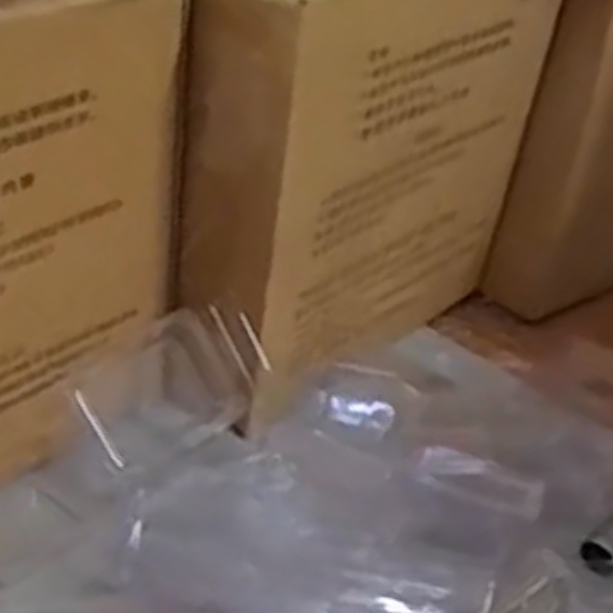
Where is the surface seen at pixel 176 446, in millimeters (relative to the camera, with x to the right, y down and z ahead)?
(-79, 85, 680)

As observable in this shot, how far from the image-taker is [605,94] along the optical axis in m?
0.823

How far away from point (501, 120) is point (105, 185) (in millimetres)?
311

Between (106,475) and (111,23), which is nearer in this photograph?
(111,23)

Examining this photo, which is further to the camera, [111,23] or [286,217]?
[286,217]

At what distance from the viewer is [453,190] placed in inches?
31.36

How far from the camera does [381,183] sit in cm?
71.4

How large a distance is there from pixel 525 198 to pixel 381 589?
0.367 meters

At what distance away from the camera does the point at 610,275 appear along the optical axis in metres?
0.981

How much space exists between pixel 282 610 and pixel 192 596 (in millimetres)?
49

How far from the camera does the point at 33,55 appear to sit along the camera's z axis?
1.776 ft

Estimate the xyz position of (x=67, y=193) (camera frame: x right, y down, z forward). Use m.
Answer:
(-0.126, -0.059, 0.598)

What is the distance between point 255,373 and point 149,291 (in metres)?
0.082

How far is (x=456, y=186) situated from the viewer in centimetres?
80.0

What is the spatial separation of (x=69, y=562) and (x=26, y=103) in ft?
0.798

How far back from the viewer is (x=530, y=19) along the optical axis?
78.4 centimetres

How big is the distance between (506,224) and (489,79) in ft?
0.452

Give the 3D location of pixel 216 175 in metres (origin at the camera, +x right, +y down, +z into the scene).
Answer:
(-0.053, -0.074, 0.660)

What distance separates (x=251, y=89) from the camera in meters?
0.624

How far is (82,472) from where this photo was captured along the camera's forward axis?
2.175 ft
